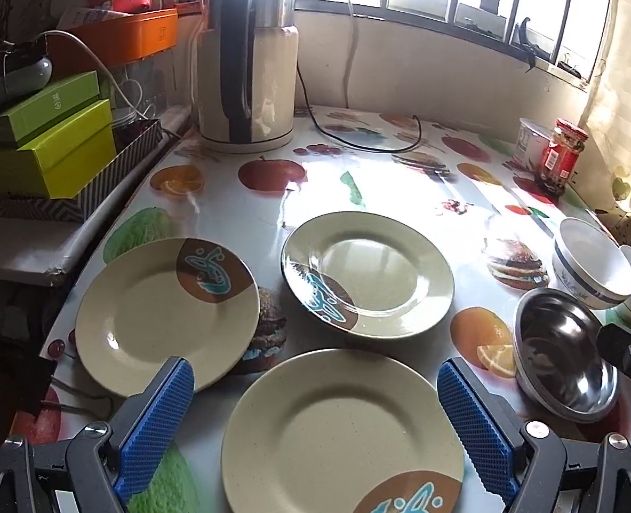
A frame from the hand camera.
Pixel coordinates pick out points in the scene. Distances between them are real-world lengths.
From point (55, 363) to point (276, 1) it is 45 centimetres.
Of point (393, 439) and point (365, 114), the shallower in depth is point (393, 439).
A string stretched from point (212, 179) to point (157, 291) would measure 18 centimetres.
The estimated depth of point (212, 179) from the camera is 38 centimetres.
From the lens, point (157, 291) is about 24 centimetres away.
Point (276, 1) sits 31 centimetres from the camera.
The depth of point (55, 363) is 19 centimetres.
